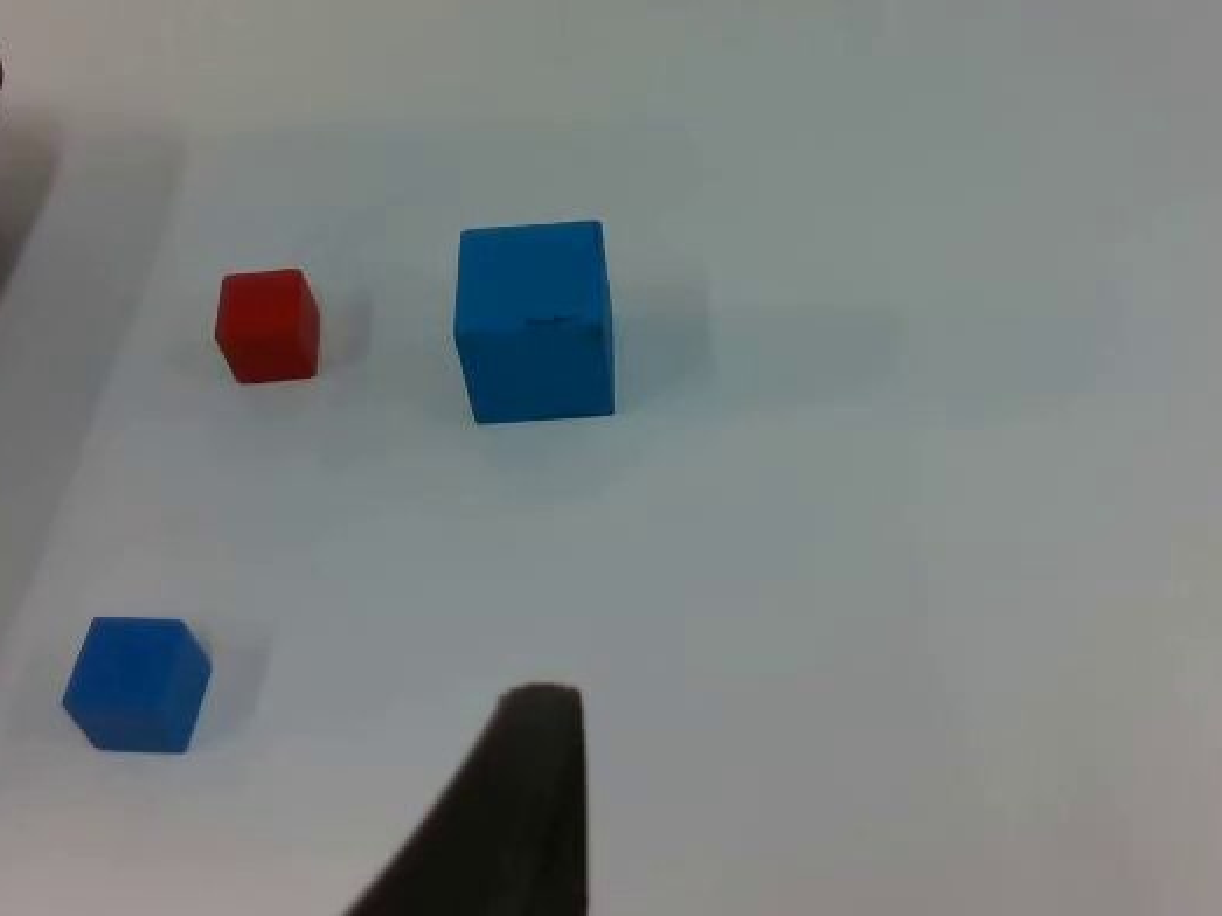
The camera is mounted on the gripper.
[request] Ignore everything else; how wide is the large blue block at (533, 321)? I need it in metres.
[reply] 0.051 m
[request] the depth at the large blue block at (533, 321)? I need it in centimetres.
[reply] 46.4 cm
